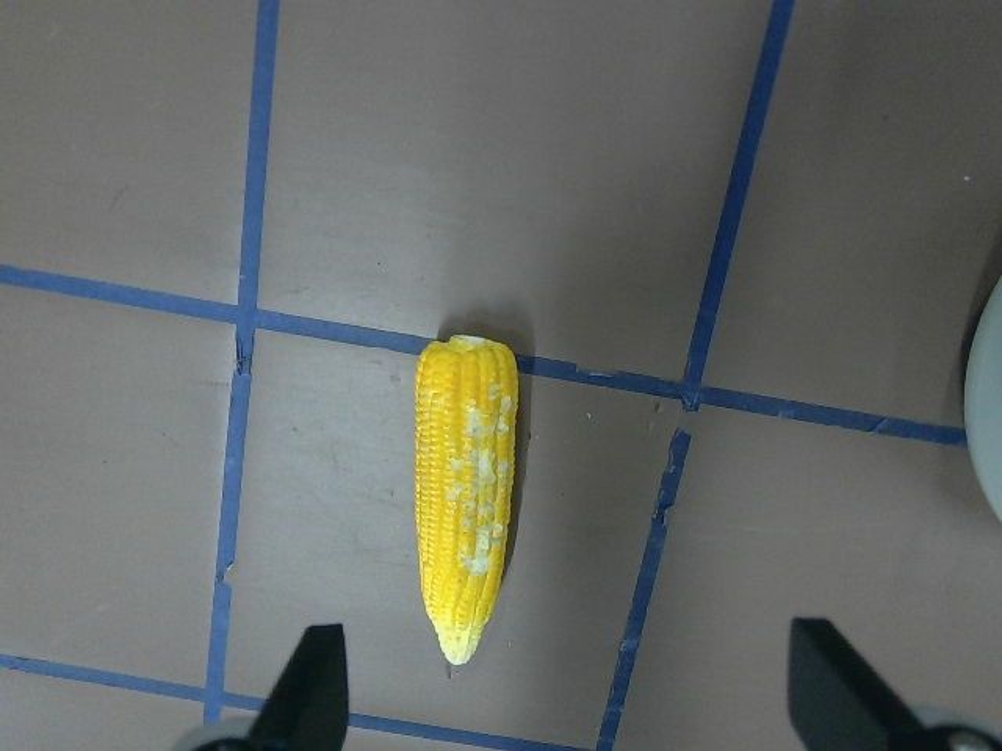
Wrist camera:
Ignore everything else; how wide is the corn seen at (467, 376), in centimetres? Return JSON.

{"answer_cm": 4.7}

